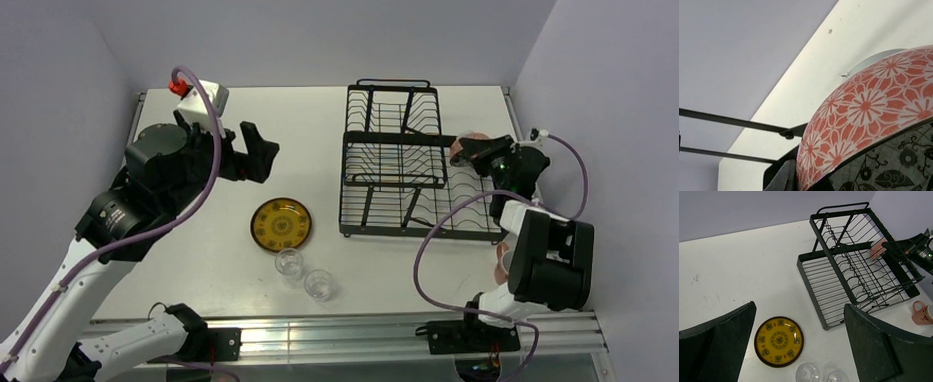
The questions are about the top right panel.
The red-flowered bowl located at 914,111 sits nine centimetres from the camera.
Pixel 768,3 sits fifty centimetres from the camera.
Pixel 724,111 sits seventy-six centimetres from the camera.
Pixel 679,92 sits sixty-eight centimetres from the camera.
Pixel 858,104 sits eleven centimetres from the camera.
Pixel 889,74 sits eleven centimetres from the camera.
